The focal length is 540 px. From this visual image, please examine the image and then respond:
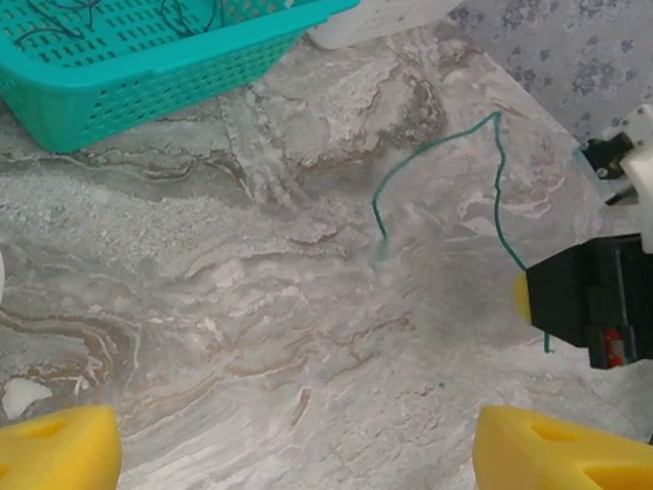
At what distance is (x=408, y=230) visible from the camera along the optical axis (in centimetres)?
42.7

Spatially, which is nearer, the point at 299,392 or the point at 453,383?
the point at 299,392

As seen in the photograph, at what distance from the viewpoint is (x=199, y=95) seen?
1.247 ft

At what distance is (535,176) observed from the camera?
21.26 inches

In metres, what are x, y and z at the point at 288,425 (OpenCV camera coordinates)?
(-0.022, 0.103, 0.307)

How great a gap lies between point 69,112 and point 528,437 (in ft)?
0.90

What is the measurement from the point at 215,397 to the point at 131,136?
184 mm

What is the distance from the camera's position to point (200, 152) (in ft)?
1.24

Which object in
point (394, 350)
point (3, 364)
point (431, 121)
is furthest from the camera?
point (431, 121)

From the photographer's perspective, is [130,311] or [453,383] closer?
[130,311]

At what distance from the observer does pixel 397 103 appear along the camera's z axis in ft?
1.66

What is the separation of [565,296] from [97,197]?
287 mm

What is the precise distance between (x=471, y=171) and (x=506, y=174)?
4.2 cm

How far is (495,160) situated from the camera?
0.53 m

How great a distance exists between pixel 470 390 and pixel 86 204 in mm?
279

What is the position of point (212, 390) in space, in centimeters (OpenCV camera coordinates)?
(-6.3, 8.1, 29.8)

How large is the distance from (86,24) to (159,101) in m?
0.11

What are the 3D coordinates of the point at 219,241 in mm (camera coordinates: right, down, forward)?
(-70, -2, 349)

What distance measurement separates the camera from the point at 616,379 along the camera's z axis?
1.456 ft

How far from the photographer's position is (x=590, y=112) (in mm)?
660

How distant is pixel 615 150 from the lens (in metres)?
0.30

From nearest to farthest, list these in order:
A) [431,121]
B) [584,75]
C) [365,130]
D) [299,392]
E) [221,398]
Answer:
1. [221,398]
2. [299,392]
3. [365,130]
4. [431,121]
5. [584,75]

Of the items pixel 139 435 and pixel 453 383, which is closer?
pixel 139 435
